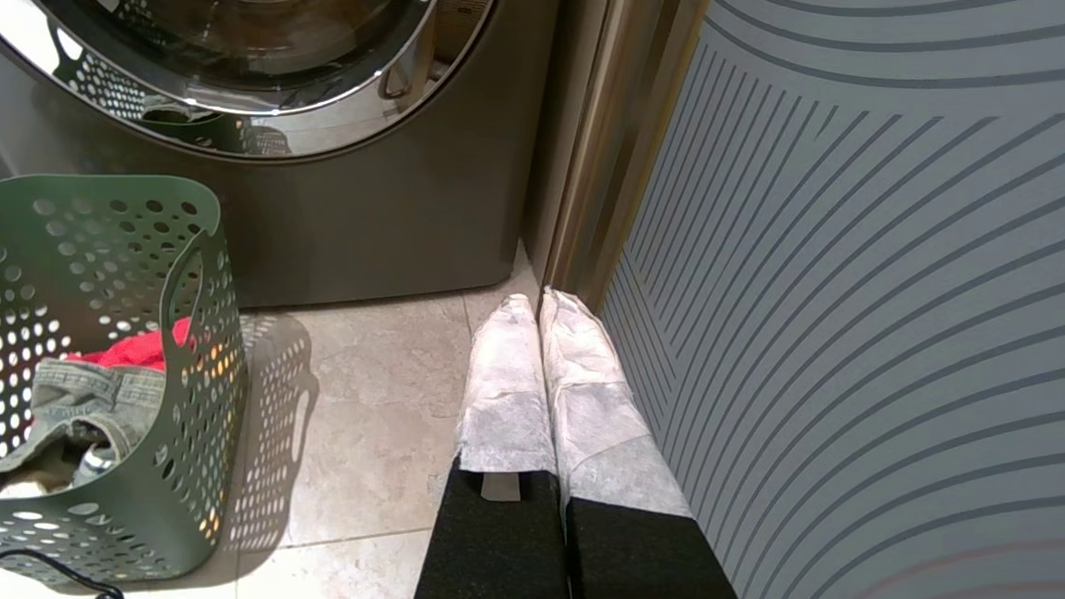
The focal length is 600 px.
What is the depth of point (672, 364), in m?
0.405
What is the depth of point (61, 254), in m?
0.715
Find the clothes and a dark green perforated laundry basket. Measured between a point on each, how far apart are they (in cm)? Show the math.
Clothes: pixel (96, 390), depth ≈ 63.5 cm
Dark green perforated laundry basket: pixel (78, 242), depth ≈ 71.4 cm
Offset across the image ≈ 18.3 cm
Depth offset = 71.4 − 63.5 = 7.9 cm
Straight-line distance = √(offset across the image² + depth offset²) = √(18.3² + 7.9²) = 19.9 cm
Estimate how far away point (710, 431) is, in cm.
36.5
